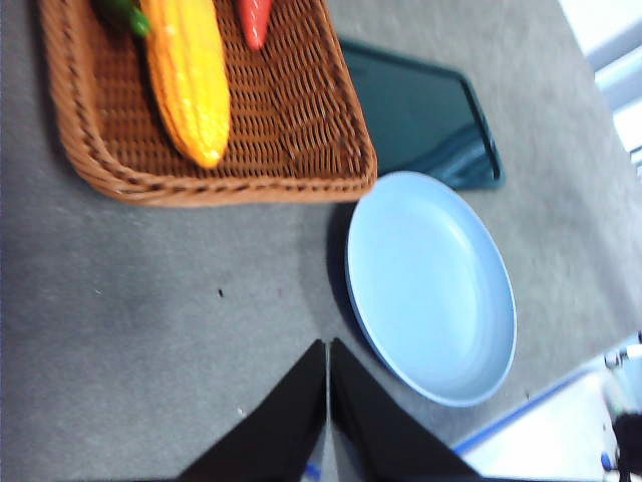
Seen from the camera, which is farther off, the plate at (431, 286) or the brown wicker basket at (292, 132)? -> The plate
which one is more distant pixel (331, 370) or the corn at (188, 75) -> The corn at (188, 75)
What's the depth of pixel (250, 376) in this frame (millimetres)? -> 287 mm
